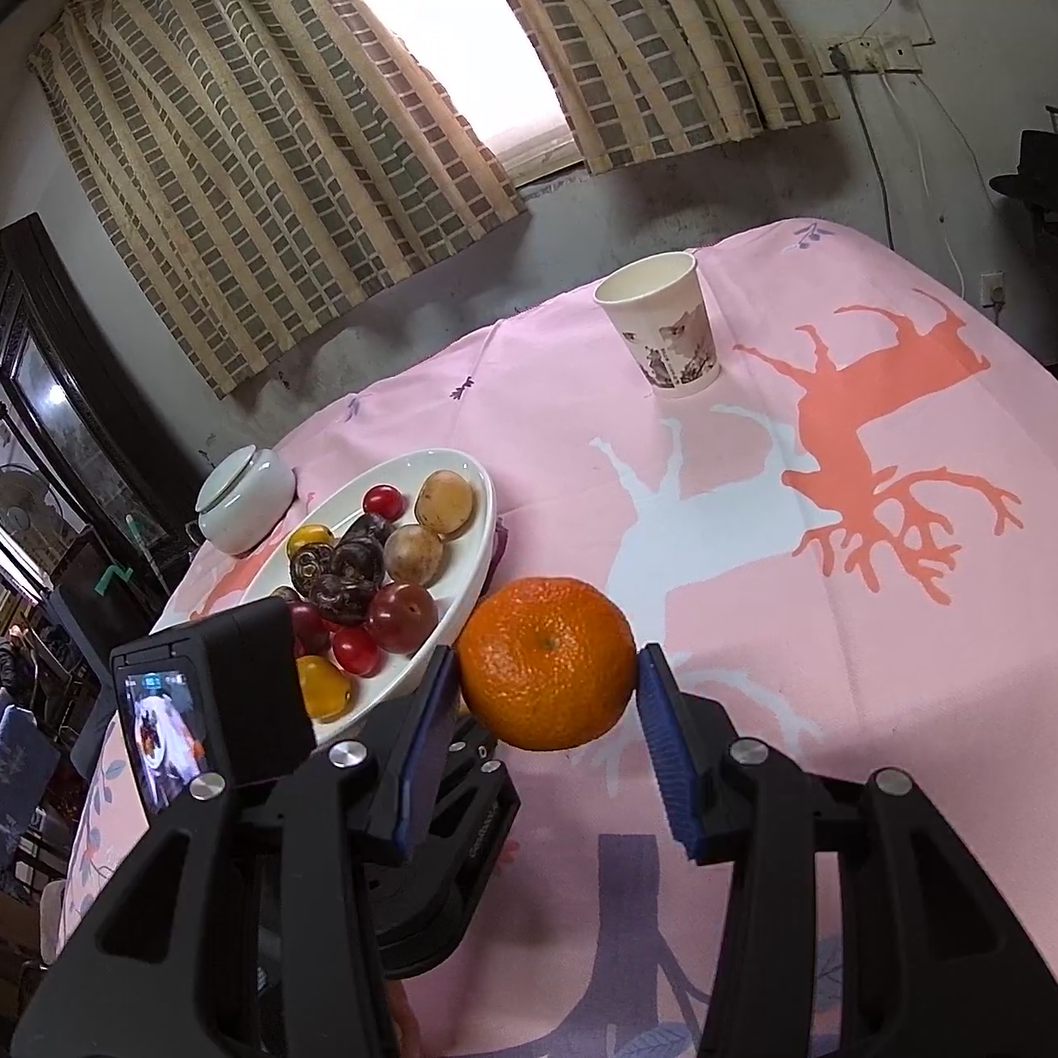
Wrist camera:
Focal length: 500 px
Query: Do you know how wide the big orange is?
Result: 42 mm
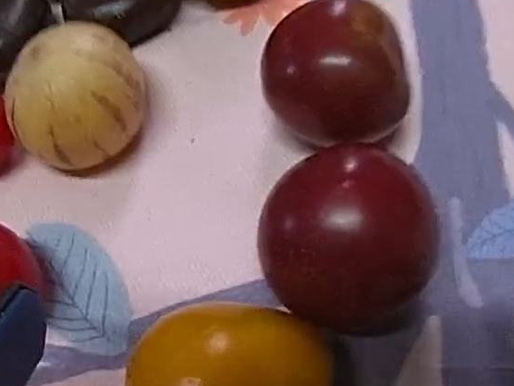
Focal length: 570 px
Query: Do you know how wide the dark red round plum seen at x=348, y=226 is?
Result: 38 mm
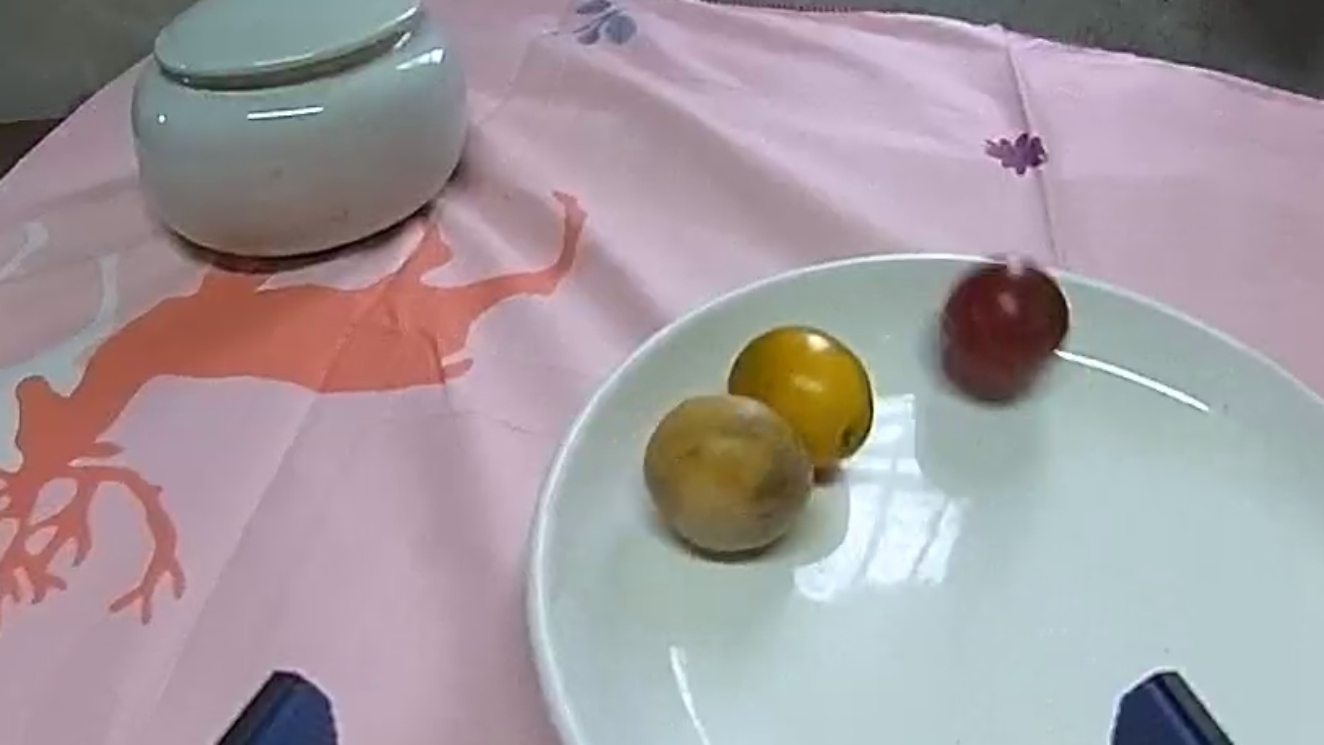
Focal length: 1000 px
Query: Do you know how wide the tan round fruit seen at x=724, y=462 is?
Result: 41 mm
